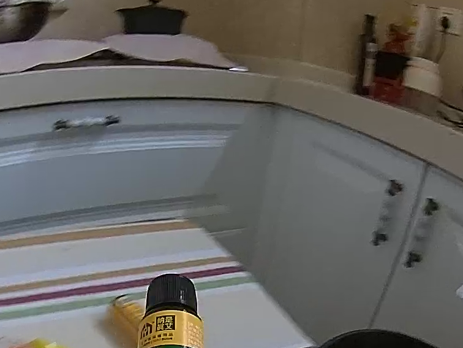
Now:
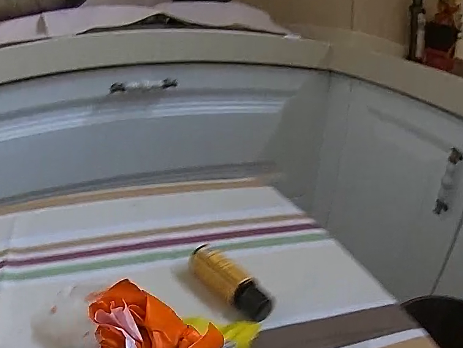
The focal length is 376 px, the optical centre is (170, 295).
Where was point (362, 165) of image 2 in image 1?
[304, 197]
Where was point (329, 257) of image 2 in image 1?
[251, 301]
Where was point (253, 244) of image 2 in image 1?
hidden
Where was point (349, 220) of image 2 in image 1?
[291, 251]
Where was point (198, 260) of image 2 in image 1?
[118, 309]
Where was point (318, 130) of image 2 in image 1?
[261, 163]
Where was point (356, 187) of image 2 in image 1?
[297, 219]
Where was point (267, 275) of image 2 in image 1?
hidden
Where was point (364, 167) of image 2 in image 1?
[306, 199]
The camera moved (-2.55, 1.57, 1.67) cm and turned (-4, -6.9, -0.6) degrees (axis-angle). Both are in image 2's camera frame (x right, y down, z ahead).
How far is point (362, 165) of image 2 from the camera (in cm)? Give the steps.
Match in image 1: (304, 197)
Lens distortion: too large to triangulate
Estimated depth: about 66.7 cm
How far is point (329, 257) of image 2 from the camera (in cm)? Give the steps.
Match in image 1: (251, 301)
Lens distortion: too large to triangulate
Estimated depth: about 30.4 cm
